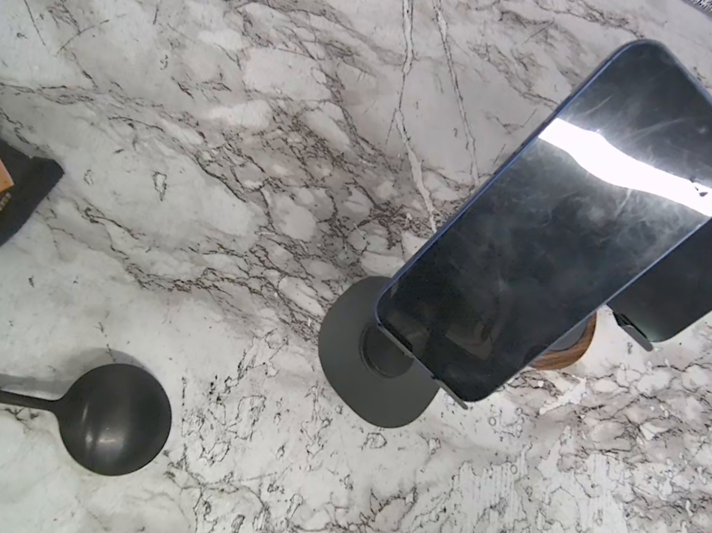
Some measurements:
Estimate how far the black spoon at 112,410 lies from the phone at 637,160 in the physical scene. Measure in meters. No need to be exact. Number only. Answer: 0.24
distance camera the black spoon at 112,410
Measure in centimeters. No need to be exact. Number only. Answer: 23
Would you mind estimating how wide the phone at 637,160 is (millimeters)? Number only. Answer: 68
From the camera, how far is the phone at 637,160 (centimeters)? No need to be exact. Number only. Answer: 19
